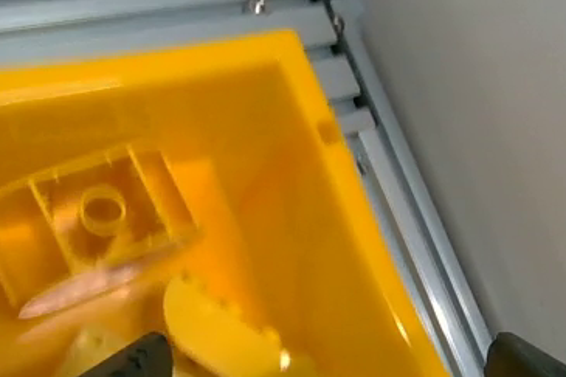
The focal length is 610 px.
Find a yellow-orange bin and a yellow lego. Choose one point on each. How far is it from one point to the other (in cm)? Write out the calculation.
Yellow-orange bin: at (286, 244), depth ≈ 21.4 cm
Yellow lego: at (247, 356), depth ≈ 19.8 cm
Gap across the image ≈ 3.8 cm
Depth gap = 21.4 - 19.8 = 1.6 cm
Total distance = sqrt(gap across the image^2 + depth gap^2) = sqrt(3.8^2 + 1.6^2) = 4.1 cm
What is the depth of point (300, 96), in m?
0.185
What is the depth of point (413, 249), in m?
0.297
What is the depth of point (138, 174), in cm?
18.6
